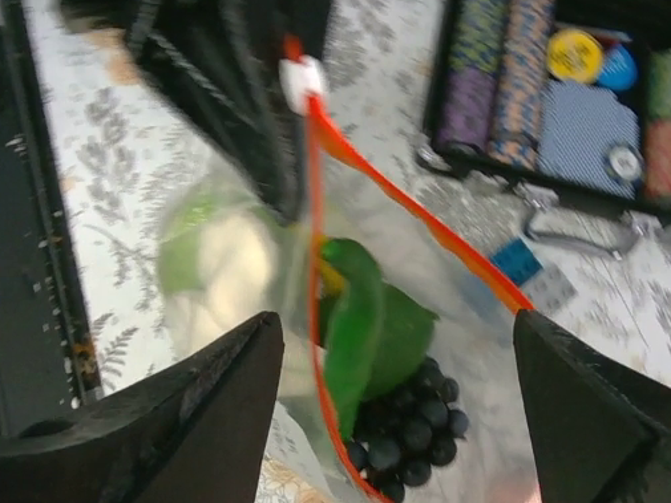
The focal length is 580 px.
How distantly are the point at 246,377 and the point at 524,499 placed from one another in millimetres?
376

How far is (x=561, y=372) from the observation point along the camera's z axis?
100 millimetres

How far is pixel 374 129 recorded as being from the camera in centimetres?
47.9

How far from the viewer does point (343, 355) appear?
21.5cm

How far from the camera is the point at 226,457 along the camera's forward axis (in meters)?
0.104

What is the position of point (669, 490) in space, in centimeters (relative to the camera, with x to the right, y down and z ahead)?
(3.6, 2.6, 5.8)

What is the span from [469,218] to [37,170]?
0.327 metres

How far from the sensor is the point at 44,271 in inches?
16.51

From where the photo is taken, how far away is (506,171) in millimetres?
439

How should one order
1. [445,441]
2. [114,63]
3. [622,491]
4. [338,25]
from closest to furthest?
1. [622,491]
2. [445,441]
3. [114,63]
4. [338,25]

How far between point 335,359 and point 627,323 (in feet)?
1.151

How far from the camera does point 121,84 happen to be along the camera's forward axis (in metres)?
0.462

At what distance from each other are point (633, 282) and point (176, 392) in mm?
474

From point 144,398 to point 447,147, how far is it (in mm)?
384

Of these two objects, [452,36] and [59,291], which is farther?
[452,36]

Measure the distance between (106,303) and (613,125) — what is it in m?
0.432

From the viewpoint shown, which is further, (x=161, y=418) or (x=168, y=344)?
(x=168, y=344)

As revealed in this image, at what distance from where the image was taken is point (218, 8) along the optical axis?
0.605 ft

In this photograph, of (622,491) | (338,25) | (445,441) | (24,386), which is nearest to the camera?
(622,491)

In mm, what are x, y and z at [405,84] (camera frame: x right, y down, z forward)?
(62, -145, 493)

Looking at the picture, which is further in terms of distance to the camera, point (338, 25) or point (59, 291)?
point (338, 25)

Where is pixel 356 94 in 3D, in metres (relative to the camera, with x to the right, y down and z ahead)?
(0.019, -0.132, 0.485)

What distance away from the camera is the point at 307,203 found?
0.209 m
